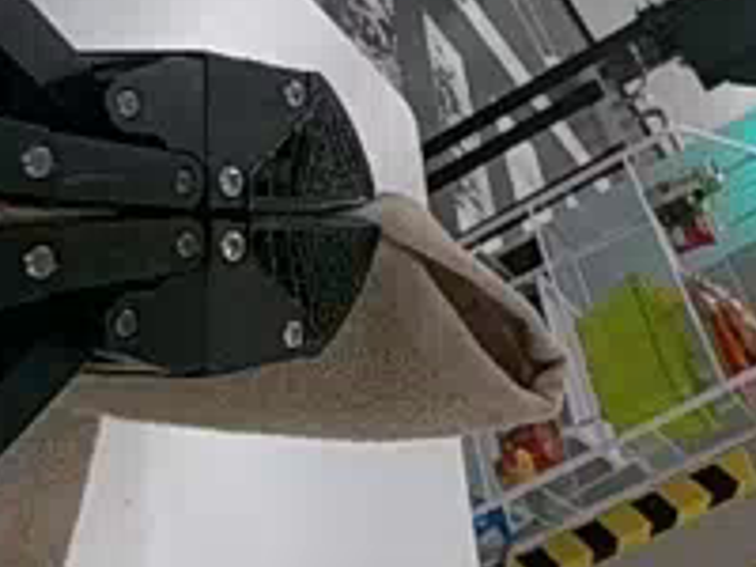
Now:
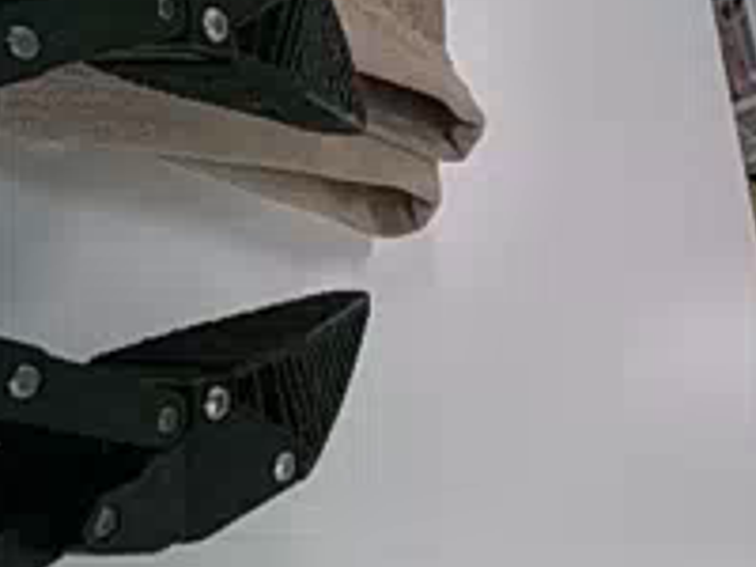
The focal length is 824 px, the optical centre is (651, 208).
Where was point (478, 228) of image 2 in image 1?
out of view
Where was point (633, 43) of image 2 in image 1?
[347, 560]
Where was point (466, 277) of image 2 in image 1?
out of view
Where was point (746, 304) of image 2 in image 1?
out of view
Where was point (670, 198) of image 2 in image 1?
out of view
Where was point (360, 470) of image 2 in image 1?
out of view
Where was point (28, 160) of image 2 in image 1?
out of view
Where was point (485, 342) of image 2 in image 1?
out of view
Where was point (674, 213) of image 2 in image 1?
out of view
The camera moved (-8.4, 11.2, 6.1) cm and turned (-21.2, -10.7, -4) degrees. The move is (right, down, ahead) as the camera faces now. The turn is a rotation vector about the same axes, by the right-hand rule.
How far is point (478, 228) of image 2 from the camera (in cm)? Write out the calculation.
Same point in image 1: out of view, so can't triangulate
Depth by eye ≈ 32.6 cm
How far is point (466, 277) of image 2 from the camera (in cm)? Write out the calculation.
Same point in image 1: out of view, so can't triangulate
Depth by eye ≈ 31.0 cm
